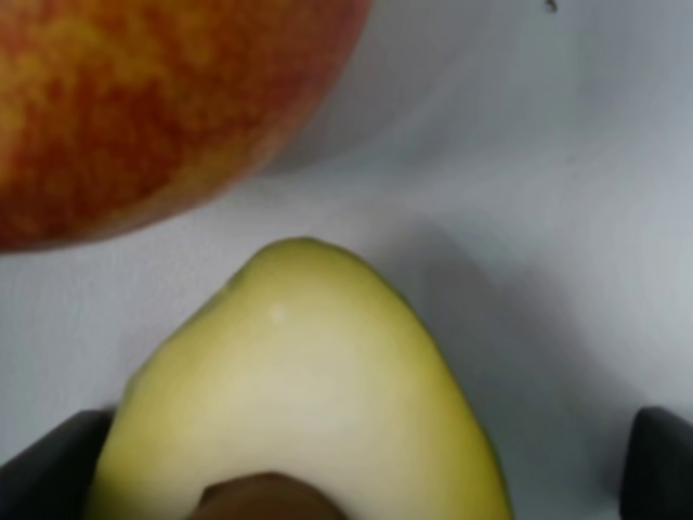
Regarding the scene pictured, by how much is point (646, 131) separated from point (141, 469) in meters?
0.102

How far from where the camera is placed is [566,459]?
0.429ft

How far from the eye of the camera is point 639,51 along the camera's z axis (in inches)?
4.57

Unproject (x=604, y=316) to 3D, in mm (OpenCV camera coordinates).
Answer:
(50, 10, 125)

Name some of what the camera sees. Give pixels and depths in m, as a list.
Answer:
- avocado (315, 401): 0.092 m
- apple (140, 98): 0.047 m

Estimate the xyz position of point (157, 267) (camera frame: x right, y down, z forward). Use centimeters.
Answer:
(-3.5, 0.0, 12.4)

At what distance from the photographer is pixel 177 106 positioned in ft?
0.162

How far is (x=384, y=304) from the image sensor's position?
93 millimetres

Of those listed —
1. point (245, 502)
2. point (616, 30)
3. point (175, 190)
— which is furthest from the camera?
point (616, 30)

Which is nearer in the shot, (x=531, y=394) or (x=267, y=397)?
(x=267, y=397)

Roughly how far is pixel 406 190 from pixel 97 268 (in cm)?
6.0

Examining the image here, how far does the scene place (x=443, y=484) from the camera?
0.293 ft

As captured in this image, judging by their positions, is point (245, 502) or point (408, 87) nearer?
point (245, 502)

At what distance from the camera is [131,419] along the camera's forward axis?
0.319 ft

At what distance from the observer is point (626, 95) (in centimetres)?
11.7

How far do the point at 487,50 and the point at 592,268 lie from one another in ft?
0.146

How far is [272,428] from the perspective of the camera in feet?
0.304
